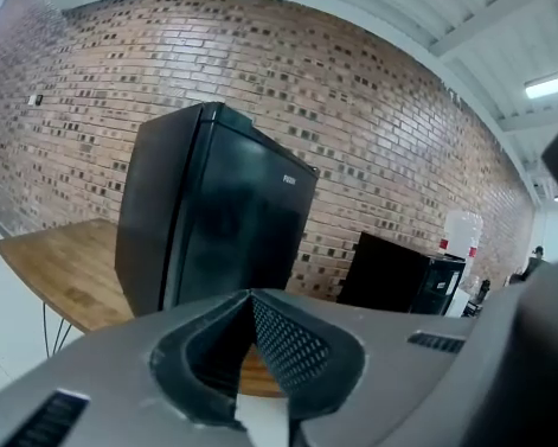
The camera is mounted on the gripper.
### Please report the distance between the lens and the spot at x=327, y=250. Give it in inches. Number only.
43.2

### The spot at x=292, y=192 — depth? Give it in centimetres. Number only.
40.2

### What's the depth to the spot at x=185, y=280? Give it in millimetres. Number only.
239

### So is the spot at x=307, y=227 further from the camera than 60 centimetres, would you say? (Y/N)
Y.

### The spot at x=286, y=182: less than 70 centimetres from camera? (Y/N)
Y.

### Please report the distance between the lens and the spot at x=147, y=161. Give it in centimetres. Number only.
29.5

